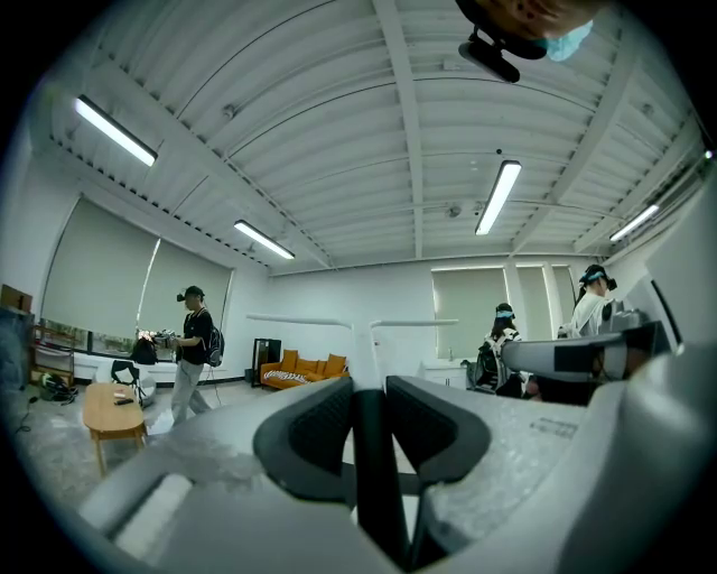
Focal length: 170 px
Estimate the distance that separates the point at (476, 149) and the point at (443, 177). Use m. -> 0.44 metres.
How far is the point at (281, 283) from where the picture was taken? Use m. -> 3.88 metres.
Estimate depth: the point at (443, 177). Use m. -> 1.46 metres.
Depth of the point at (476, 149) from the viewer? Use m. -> 1.08 metres.
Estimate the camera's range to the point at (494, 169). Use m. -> 1.23 metres.
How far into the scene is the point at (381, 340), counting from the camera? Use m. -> 2.90 metres.
